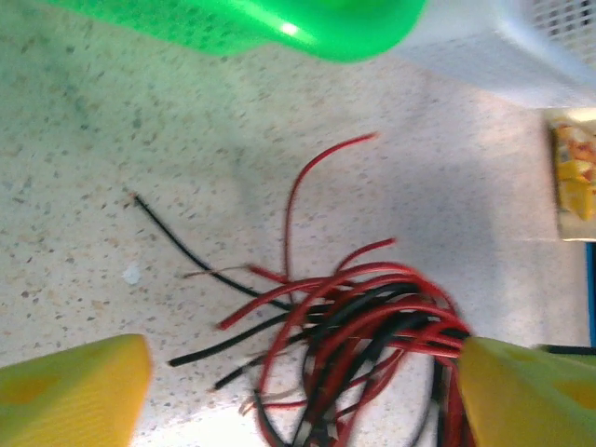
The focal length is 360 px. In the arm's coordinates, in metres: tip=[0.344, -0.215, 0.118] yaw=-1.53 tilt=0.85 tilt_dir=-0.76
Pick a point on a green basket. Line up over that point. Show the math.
Green basket: pixel (336, 30)
Going straight down, the gripper lands at: (168, 306)
Offset right in the picture ≈ 0.019 m
Offset up in the picture ≈ 0.098 m
Picture right, in the arm's axes = (cos(yaw), sin(yaw)) = (cos(-1.53), sin(-1.53)) = (0.041, -0.999)
Picture up, in the arm's axes = (-sin(yaw), cos(yaw)) = (0.999, 0.041)
Move = offset right × picture right + offset up × picture up = 0.019 × (0.041, -0.999) + 0.098 × (0.999, 0.041) = (0.099, -0.015) m
New position = tip + move = (0.344, -0.215) + (0.099, -0.015) = (0.443, -0.230) m
Distance to move = √(0.099² + (-0.015)²) = 0.100 m
Lined up before the move (within 0.02 m)? 0.100 ≥ 0.02, so no
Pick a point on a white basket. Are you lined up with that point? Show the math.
White basket: pixel (526, 50)
Going straight down, the gripper lands at: (168, 306)
Offset right in the picture ≈ 0.152 m
Offset up in the picture ≈ 0.135 m
Picture right, in the arm's axes = (cos(yaw), sin(yaw)) = (cos(-1.53), sin(-1.53)) = (0.041, -0.999)
Picture up, in the arm's axes = (-sin(yaw), cos(yaw)) = (0.999, 0.041)
Move = offset right × picture right + offset up × picture up = 0.152 × (0.041, -0.999) + 0.135 × (0.999, 0.041) = (0.141, -0.146) m
New position = tip + move = (0.344, -0.215) + (0.141, -0.146) = (0.485, -0.361) m
Distance to move = √(0.141² + (-0.146)²) = 0.203 m
Lined up (within 0.02 m)? 0.203 ≥ 0.02, so no
